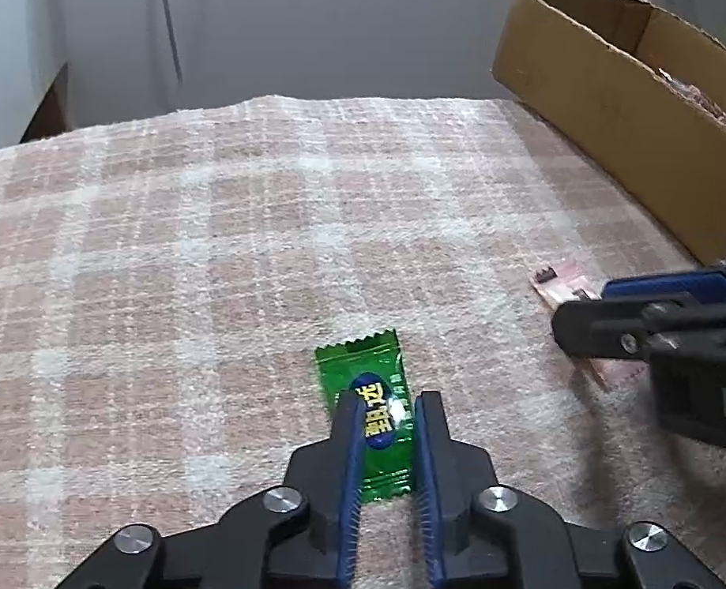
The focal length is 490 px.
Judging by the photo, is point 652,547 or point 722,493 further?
point 722,493

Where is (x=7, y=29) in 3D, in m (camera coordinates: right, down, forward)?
(-0.340, -0.243, 0.314)

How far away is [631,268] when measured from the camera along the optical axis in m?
0.174

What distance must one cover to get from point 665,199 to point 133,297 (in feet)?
0.706

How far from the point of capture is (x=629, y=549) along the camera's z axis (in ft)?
0.203

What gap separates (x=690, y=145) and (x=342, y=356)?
15.9 centimetres

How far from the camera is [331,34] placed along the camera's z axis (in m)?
0.548

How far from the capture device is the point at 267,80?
583mm

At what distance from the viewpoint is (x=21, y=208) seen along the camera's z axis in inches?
6.16

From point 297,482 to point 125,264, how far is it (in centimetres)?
10.1

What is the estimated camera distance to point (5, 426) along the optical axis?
0.108 metres

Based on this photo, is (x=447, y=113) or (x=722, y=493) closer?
(x=722, y=493)

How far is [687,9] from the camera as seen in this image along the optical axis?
571mm

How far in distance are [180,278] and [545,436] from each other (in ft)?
0.394

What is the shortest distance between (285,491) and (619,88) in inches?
7.91

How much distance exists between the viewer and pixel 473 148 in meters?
0.208

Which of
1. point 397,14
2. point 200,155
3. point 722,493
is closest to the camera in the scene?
point 722,493

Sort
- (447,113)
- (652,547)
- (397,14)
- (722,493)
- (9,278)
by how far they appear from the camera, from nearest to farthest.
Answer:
(652,547) < (722,493) < (9,278) < (447,113) < (397,14)

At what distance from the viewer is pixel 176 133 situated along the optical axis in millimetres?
188

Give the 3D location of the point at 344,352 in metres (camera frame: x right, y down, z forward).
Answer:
(-0.005, 0.016, 0.134)

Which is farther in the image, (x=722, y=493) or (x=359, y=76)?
(x=359, y=76)

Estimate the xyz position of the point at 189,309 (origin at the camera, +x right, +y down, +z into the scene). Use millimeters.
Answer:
(-53, 5, 141)

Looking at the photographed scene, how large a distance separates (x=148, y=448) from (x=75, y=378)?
32 millimetres
